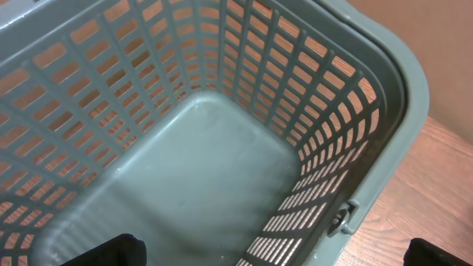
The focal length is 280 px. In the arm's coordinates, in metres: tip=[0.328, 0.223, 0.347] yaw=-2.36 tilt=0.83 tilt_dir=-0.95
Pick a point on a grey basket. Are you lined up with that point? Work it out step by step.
Grey basket: pixel (212, 119)
Going straight down, the gripper lands at: (231, 255)
Offset right in the image ≈ -0.045 m
Offset up in the image ≈ 0.213 m
Image right, in the arm's axes = (cos(yaw), sin(yaw)) = (cos(-2.36), sin(-2.36)) = (-0.710, -0.704)
Image up, in the arm's axes = (-sin(yaw), cos(yaw)) = (0.704, -0.710)
Move = offset right × image right + offset up × image up = -0.045 × (-0.710, -0.704) + 0.213 × (0.704, -0.710) = (0.182, -0.120) m
New position = tip + move = (0.328, 0.223) + (0.182, -0.120) = (0.510, 0.103) m
Distance to move = √(0.182² + (-0.120)²) = 0.218 m
Lined up (within 0.02 m)? 0.218 ≥ 0.02, so no
